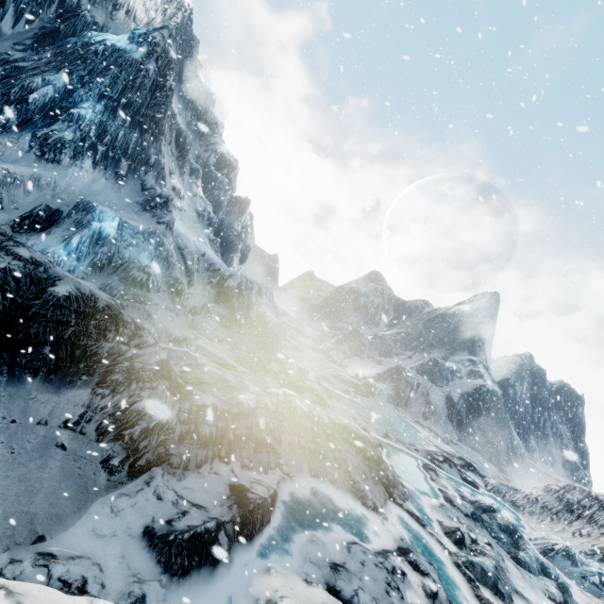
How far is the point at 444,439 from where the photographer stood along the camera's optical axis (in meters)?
38.5

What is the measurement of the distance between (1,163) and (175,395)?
57.3ft

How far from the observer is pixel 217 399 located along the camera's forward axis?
1001 centimetres

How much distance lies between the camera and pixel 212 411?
949 cm

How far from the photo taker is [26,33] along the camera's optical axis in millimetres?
23188

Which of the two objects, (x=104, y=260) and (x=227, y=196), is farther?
(x=227, y=196)

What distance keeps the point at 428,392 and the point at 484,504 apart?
3334 centimetres

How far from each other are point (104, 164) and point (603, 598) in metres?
40.3

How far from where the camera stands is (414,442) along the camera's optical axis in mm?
29953

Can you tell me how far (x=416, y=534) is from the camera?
480 inches

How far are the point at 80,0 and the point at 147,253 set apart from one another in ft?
90.8

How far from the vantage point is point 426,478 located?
2008 centimetres

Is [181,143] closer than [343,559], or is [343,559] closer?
[343,559]

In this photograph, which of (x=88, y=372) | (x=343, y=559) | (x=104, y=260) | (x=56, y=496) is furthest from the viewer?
(x=104, y=260)

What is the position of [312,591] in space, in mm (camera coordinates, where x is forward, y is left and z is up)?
(6520, -234, -6244)

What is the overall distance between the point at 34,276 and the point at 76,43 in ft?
80.5

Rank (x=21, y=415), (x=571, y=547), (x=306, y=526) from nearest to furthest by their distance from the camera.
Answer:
1. (x=21, y=415)
2. (x=306, y=526)
3. (x=571, y=547)

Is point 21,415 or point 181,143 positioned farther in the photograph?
point 181,143

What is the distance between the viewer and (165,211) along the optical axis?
72.0 ft

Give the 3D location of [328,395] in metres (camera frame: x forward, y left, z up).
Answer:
(23.88, -2.13, -7.42)

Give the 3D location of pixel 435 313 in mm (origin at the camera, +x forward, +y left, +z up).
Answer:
(74438, -32915, -2908)

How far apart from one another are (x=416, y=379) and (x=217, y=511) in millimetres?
50097

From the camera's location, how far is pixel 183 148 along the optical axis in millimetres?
32375
